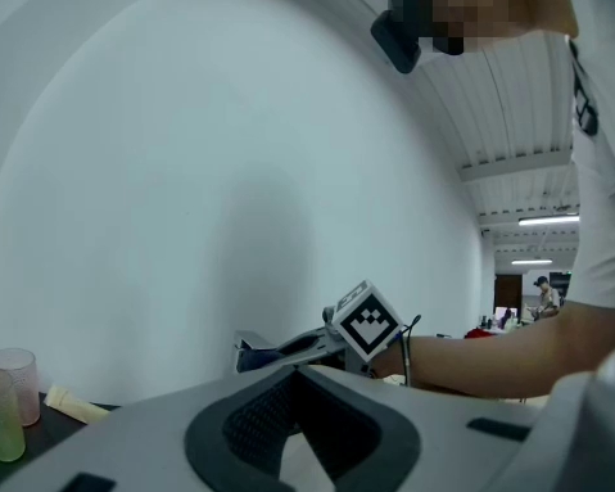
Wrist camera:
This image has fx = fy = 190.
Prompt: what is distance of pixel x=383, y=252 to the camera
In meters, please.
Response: Its depth is about 0.721 m.

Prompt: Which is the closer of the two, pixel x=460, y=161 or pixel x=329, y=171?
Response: Pixel x=329, y=171 sits closer.

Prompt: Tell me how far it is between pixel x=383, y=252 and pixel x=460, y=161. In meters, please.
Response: About 2.557 m apart.

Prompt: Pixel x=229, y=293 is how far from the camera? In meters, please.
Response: It's about 0.364 m away.

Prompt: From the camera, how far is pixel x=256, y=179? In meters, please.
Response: Somewhere near 0.425 m.

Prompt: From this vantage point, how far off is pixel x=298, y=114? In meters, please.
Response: I'd say 0.521 m.

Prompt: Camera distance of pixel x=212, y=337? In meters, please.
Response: 0.332 m or so.

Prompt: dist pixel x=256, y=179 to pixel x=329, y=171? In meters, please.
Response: That's roughly 0.246 m.

